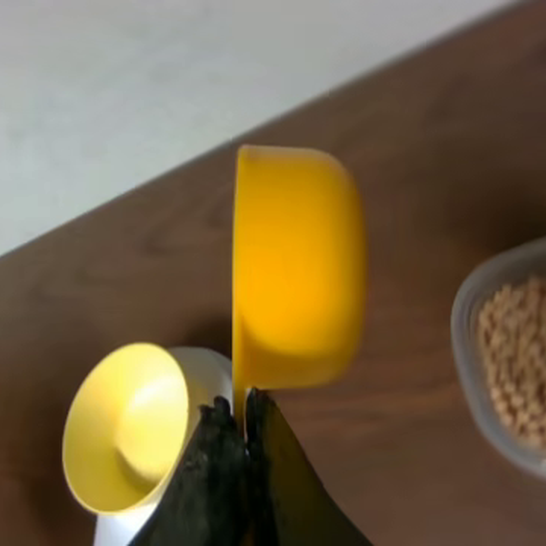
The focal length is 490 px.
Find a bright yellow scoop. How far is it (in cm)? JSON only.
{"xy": [301, 240], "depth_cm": 10.2}
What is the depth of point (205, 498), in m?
0.064
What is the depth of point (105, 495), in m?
0.347
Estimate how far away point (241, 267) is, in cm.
10.0
